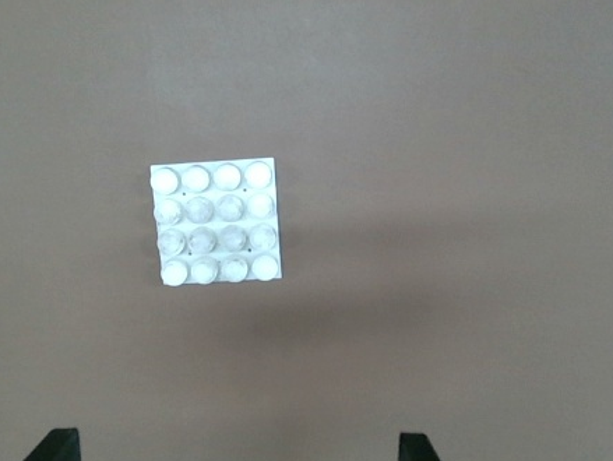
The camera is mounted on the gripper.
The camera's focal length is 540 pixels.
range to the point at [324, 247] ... 57.6 centimetres
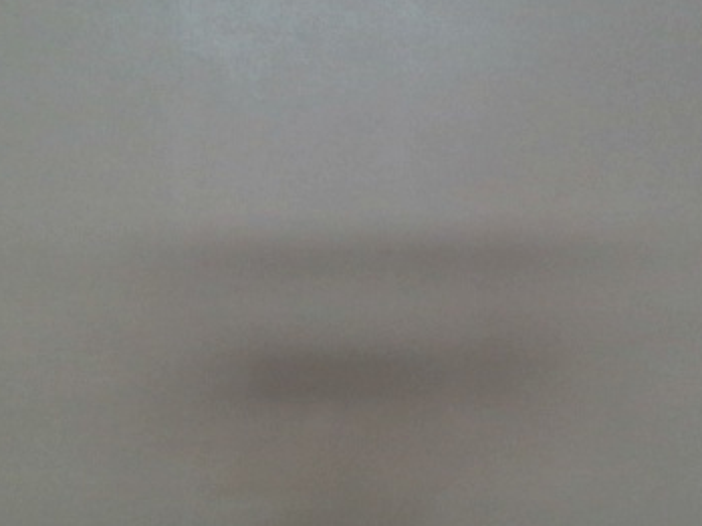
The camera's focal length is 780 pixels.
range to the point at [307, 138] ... 55.6 centimetres
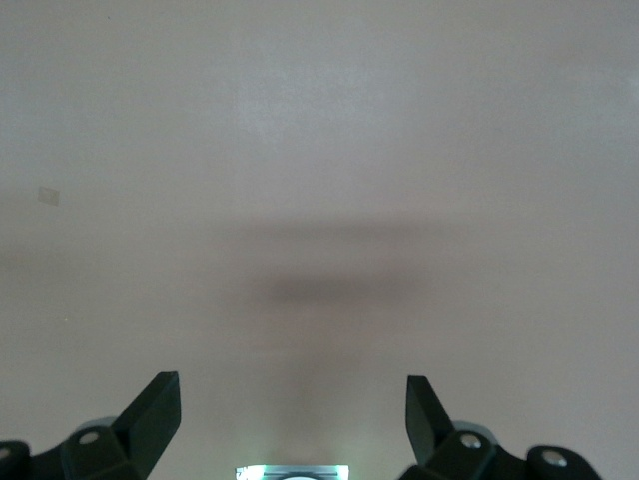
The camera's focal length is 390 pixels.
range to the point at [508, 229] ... 57.8 centimetres
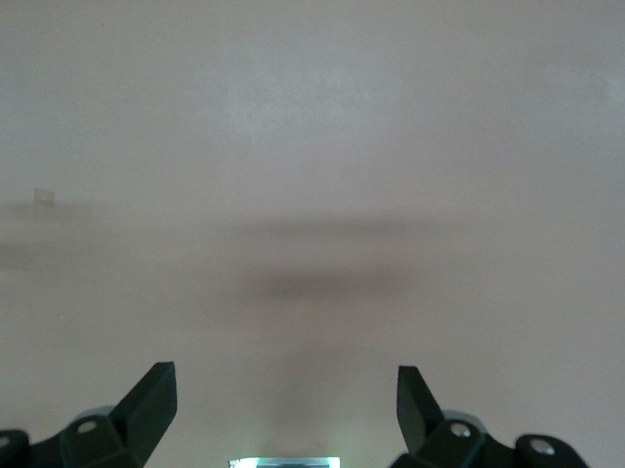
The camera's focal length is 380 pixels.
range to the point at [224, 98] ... 53.4 centimetres
